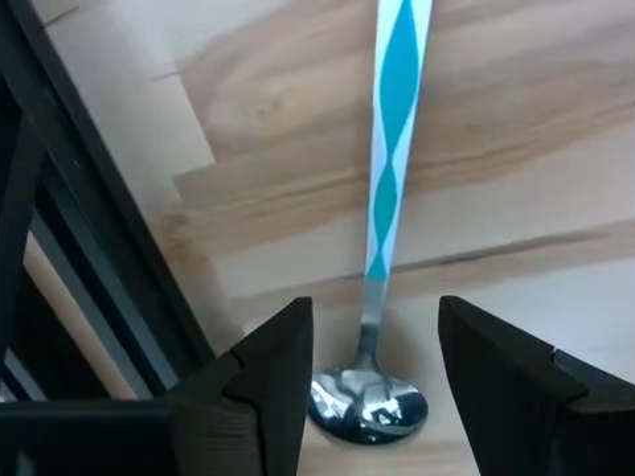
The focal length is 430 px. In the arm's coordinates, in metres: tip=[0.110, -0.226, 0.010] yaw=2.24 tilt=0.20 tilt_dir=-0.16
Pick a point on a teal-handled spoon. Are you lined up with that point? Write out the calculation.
Teal-handled spoon: pixel (367, 405)
Where the gripper would land: (381, 277)
Offset right in the image: about -0.002 m
Offset up in the image: about -0.047 m
Image right, in the arm's axes = (cos(yaw), sin(yaw)) = (cos(2.24), sin(2.24)) = (-0.620, 0.784)
Image up, in the arm's axes = (-sin(yaw), cos(yaw)) = (-0.784, -0.620)
Move = offset right * image right + offset up * image up = -0.002 * (-0.620, 0.784) + (-0.047) * (-0.784, -0.620) = (0.038, 0.028) m
Goal = tip + move = (0.110, -0.226) + (0.038, 0.028) = (0.148, -0.198) m
Distance to move = sqrt(0.038^2 + 0.028^2) = 0.047 m
Lined up (within 0.02 m)? 0.047 >= 0.02, so no
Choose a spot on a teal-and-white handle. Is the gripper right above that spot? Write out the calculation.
Teal-and-white handle: pixel (402, 73)
Where the gripper would land: (381, 277)
Offset right in the image: about 0.002 m
Offset up in the image: about 0.057 m
Image right, in the arm's axes = (cos(yaw), sin(yaw)) = (cos(2.24), sin(2.24)) = (-0.620, 0.784)
Image up, in the arm's axes = (-sin(yaw), cos(yaw)) = (-0.784, -0.620)
Move = offset right * image right + offset up * image up = 0.002 * (-0.620, 0.784) + 0.057 * (-0.784, -0.620) = (-0.046, -0.034) m
Goal = tip + move = (0.110, -0.226) + (-0.046, -0.034) = (0.064, -0.260) m
Distance to move = sqrt((-0.046)^2 + (-0.034)^2) = 0.057 m
Lined up (within 0.02 m)? 0.057 >= 0.02, so no
